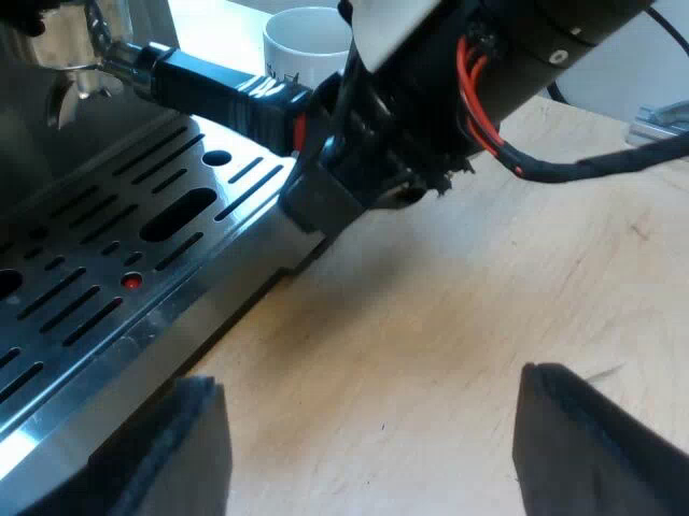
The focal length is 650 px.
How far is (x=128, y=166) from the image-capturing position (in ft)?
1.348

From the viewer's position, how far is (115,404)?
30.5cm

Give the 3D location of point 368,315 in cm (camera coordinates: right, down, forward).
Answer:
(0.9, 2.6, 40.6)

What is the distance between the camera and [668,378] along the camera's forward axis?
0.381 metres

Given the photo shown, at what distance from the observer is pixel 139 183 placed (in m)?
0.398

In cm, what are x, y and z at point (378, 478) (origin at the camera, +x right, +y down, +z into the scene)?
(1.2, 10.2, 32.7)

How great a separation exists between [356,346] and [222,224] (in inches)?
4.18

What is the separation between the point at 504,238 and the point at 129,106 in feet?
0.879

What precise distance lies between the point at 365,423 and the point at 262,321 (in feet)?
0.307

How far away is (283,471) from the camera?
32.7 cm

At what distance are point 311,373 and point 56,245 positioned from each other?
0.509ft

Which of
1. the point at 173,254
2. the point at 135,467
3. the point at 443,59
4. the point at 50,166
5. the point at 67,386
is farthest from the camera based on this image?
the point at 50,166

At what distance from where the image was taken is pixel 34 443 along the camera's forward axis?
27.3 cm

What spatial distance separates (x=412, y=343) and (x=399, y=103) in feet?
0.623

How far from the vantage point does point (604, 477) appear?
0.275ft

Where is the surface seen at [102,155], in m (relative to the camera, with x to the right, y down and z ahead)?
(-0.157, -0.075, 0.413)

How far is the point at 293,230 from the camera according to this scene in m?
0.399

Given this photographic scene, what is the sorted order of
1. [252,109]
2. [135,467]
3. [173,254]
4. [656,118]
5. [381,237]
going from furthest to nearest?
[656,118], [381,237], [173,254], [252,109], [135,467]

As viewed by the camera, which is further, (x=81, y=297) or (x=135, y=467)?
(x=81, y=297)

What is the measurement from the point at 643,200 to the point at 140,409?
0.393m

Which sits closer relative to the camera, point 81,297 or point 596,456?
point 596,456

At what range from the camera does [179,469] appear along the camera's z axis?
0.092 m

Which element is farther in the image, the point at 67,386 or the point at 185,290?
the point at 185,290
